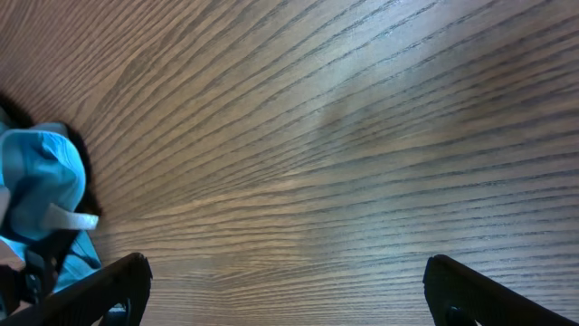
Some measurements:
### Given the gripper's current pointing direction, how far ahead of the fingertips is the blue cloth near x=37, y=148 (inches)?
7.4

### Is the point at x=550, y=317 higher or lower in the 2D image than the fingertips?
lower

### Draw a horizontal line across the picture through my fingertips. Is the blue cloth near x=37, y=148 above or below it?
above

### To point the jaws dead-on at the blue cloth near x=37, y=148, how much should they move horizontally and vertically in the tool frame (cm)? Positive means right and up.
-24.4, -3.5

